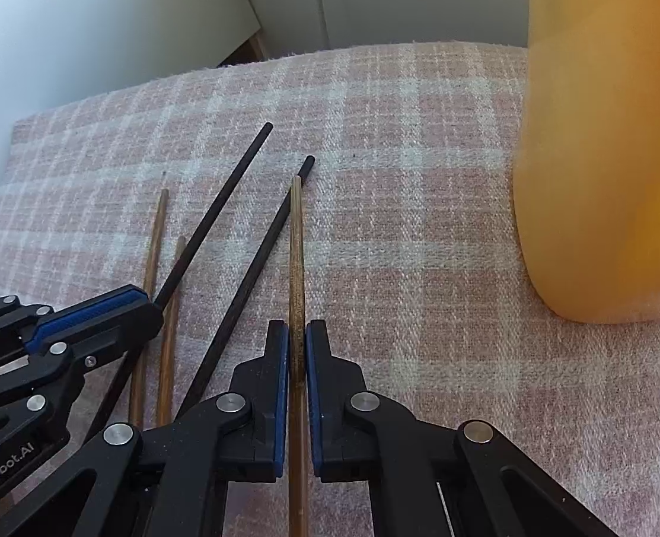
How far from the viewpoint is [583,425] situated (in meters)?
0.106

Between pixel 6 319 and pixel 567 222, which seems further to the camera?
pixel 6 319

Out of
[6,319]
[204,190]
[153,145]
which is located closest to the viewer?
[6,319]

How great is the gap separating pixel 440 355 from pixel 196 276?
0.113m

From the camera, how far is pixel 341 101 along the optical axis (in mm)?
182

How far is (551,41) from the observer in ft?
0.207

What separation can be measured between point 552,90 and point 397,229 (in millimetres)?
89

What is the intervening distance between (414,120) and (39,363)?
0.194 metres

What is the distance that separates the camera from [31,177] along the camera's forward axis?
0.233m

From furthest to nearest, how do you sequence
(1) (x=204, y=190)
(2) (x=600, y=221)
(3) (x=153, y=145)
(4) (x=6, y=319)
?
(3) (x=153, y=145) > (1) (x=204, y=190) > (4) (x=6, y=319) > (2) (x=600, y=221)

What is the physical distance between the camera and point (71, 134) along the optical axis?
0.769ft

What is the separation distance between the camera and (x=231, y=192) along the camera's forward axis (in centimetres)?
17.5

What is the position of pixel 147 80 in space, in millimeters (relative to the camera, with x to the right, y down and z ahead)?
(-222, -228, 365)

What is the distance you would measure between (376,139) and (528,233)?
86mm

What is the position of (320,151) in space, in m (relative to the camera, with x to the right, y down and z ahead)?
(-0.004, -0.058, 0.173)

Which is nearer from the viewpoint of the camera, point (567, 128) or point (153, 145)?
point (567, 128)

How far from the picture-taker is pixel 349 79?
0.187 meters

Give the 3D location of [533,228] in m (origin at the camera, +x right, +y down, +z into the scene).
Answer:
(0.073, -0.013, 0.115)

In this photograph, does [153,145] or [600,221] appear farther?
[153,145]

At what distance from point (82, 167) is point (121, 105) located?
5.9 centimetres

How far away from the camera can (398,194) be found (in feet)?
0.514

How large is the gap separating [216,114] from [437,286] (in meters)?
0.160

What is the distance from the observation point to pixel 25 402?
7.9 cm
